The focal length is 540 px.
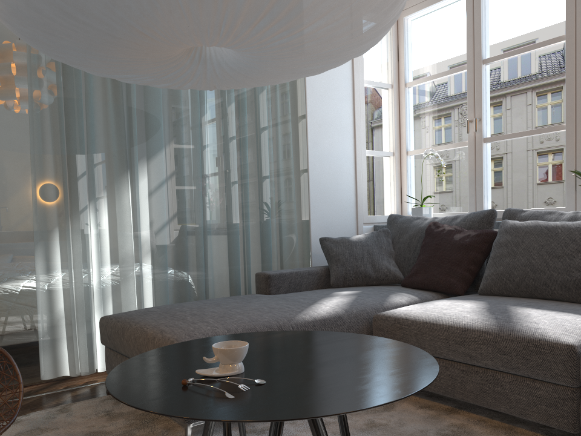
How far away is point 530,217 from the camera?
286 centimetres

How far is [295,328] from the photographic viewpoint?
7.47 feet

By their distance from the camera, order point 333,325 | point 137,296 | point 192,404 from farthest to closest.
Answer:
point 137,296, point 333,325, point 192,404

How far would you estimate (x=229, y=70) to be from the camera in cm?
219

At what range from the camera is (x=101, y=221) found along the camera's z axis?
9.63ft

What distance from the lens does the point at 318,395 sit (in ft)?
3.62

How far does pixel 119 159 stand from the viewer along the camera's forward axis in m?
3.01

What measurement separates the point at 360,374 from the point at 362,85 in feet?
10.5

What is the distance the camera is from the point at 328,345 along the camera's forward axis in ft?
5.14

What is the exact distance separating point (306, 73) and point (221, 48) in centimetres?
39

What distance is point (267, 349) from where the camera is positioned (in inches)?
61.0

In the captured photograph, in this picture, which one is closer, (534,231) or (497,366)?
(497,366)

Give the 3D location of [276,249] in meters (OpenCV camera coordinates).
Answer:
(-0.09, 0.21, 3.62)

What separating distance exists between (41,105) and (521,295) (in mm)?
2585

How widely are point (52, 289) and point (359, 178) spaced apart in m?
2.30

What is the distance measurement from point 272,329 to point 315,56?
3.58 feet

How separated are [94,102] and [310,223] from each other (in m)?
1.61

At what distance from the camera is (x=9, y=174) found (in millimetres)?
2679

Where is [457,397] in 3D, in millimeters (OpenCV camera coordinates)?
(677, 728, 2125)

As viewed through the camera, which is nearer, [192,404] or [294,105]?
[192,404]

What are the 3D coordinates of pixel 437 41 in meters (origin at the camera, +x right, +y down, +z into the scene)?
(8.03, -9.60, 30.16)

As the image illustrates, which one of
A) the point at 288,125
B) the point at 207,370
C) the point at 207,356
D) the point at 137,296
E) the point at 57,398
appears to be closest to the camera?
the point at 207,370

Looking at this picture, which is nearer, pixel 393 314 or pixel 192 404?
pixel 192 404
